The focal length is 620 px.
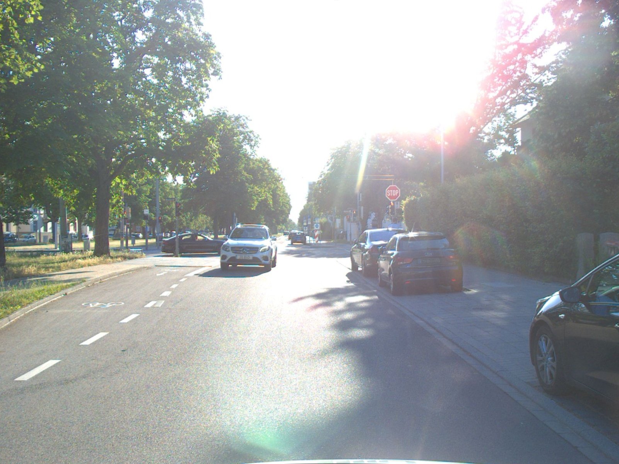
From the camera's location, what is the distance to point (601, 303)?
4.96 m

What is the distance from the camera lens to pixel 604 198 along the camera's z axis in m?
14.1

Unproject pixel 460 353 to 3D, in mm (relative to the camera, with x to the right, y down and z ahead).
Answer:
(1882, 1450, 7724)

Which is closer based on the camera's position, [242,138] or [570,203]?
[570,203]

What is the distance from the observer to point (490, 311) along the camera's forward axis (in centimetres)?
1095

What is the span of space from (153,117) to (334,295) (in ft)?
64.1

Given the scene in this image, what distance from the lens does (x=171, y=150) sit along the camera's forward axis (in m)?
29.9

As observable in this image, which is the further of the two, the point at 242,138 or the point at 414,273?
the point at 242,138

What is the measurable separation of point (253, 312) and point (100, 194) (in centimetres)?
1860

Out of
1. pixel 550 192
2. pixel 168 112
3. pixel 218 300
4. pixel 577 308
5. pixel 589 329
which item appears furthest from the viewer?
pixel 168 112

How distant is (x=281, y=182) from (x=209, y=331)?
229ft

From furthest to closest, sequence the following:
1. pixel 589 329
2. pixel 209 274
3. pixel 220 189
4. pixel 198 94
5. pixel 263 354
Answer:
pixel 220 189 → pixel 198 94 → pixel 209 274 → pixel 263 354 → pixel 589 329

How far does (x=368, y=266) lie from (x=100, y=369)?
14.3 m

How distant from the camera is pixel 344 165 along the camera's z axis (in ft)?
242

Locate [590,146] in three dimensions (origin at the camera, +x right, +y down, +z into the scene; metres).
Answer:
(7.17, -2.08, 15.66)

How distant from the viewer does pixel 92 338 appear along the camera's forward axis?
905cm

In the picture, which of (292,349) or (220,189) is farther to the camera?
(220,189)

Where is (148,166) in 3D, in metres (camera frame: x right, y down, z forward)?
(-7.47, -2.90, 29.24)

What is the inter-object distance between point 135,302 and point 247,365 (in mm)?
6860

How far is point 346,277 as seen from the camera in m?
20.7

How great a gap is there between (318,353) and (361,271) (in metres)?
15.1

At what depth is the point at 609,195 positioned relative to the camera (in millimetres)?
14098

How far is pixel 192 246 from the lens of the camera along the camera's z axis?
4095 centimetres
